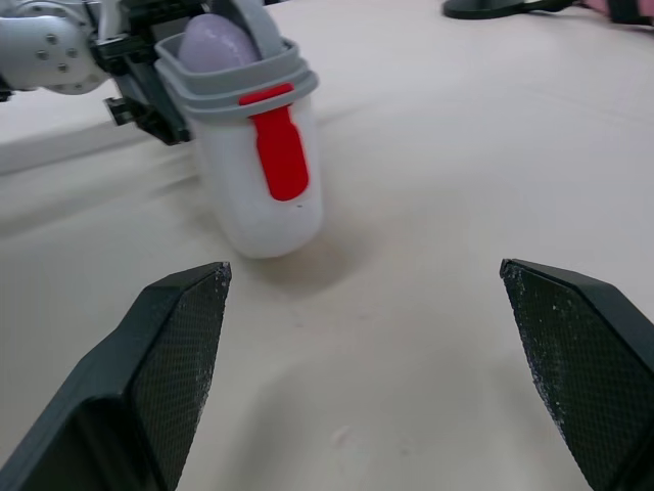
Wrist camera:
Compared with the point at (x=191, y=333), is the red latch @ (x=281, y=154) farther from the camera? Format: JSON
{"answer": true}
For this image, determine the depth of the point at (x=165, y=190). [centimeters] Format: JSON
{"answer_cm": 25.1}
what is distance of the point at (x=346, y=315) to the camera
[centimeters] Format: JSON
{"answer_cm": 14.0}
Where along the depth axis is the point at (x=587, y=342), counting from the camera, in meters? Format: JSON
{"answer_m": 0.069}
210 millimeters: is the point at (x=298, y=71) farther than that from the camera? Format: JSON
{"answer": false}
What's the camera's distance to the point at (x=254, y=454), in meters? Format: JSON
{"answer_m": 0.102}
